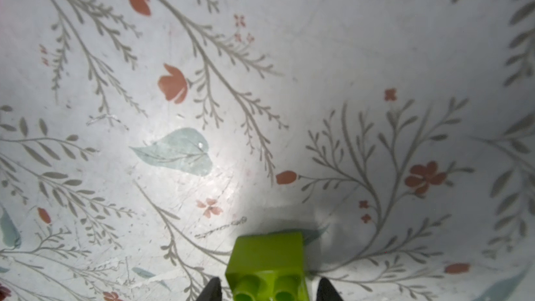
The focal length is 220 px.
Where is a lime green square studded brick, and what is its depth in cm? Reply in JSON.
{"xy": [264, 274], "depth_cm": 8.4}
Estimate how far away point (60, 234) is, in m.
0.119
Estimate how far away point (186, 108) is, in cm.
8.1
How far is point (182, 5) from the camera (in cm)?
6.8
